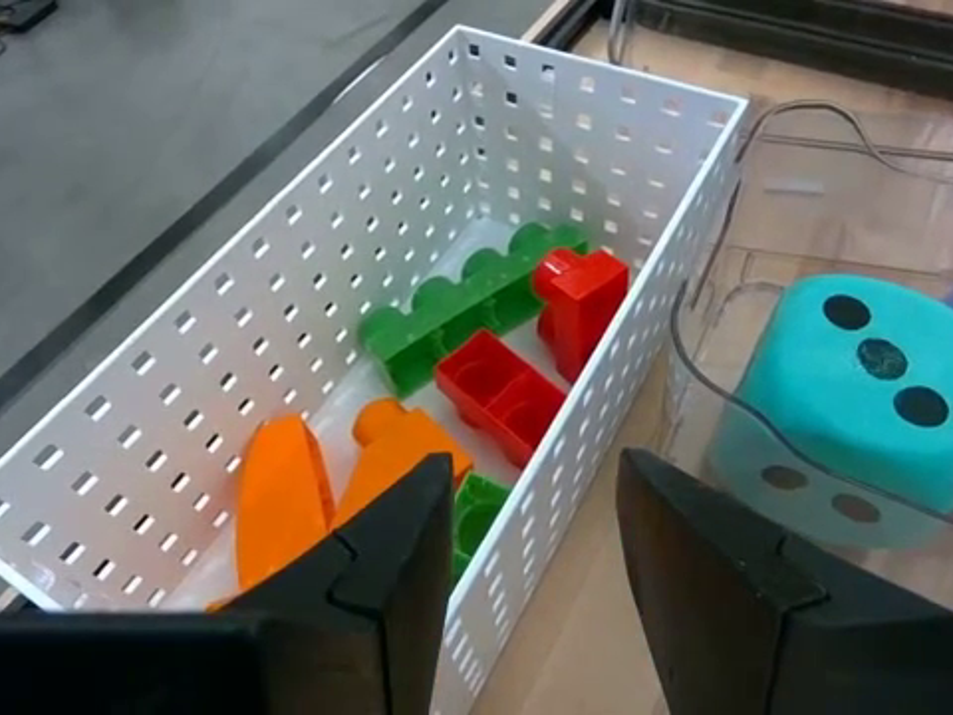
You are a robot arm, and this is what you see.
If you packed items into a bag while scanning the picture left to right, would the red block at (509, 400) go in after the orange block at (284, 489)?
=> yes
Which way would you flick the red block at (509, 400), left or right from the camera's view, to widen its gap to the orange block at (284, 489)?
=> right
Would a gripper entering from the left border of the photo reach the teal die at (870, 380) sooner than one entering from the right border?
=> no
